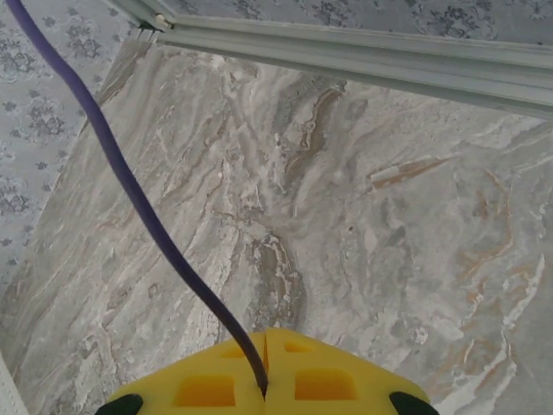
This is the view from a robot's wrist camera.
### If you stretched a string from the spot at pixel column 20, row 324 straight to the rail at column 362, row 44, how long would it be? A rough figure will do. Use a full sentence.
The straight-line distance between the spot at pixel column 20, row 324 and the rail at column 362, row 44 is 50 cm.

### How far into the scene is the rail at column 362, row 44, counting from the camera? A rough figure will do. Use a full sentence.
The distance from the camera to the rail at column 362, row 44 comes out to 32 cm.

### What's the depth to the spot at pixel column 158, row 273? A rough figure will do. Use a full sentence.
The camera sees the spot at pixel column 158, row 273 at a depth of 37 cm.

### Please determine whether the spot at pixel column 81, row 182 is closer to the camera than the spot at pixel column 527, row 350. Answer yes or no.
No.

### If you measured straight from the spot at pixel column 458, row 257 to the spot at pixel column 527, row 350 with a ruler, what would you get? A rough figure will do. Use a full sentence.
The segment joining the spot at pixel column 458, row 257 and the spot at pixel column 527, row 350 has a length of 6 cm.

